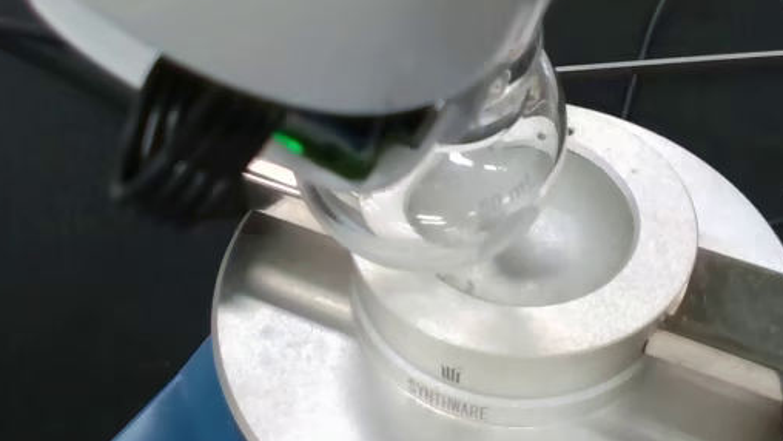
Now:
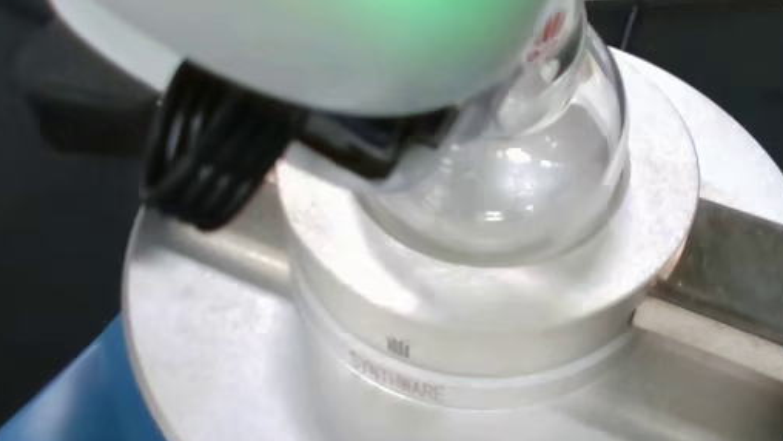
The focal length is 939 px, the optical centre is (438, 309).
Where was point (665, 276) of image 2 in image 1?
[671, 312]
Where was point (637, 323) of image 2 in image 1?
[649, 351]
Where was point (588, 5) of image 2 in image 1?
[593, 73]
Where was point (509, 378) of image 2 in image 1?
[543, 399]
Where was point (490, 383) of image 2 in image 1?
[528, 403]
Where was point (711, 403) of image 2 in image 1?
[713, 419]
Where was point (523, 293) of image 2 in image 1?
[555, 327]
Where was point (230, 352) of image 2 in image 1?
[306, 381]
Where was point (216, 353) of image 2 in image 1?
[294, 382]
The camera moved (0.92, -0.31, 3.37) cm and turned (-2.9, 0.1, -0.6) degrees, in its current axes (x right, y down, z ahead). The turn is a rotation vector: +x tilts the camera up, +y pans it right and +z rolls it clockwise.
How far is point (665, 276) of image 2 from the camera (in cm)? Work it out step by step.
In image 1: (671, 312)
Lens distortion: small
Corrected for the turn = (671, 312) rotated by (2.9, -0.1, 0.6) degrees = (670, 267)
Parallax in y = 267 - 276 = -9 px, too small to triangulate
Estimated depth ≈ 16.5 cm
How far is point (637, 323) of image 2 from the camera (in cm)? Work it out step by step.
In image 1: (649, 351)
Lens distortion: small
Corrected for the turn = (649, 351) rotated by (2.9, -0.1, 0.6) degrees = (647, 306)
Parallax in y = 306 - 323 = -17 px
Pixels from centre = 306 - 309 = -3 px
Depth = (focal length × move down - pixels from centre × move ahead) / parallax = (939 × (-0.31) - (-3) × 3.37) / (-17) = (-291.09 - (-10.11)) / (-17) = -280.98 / (-17) = 16.5 cm
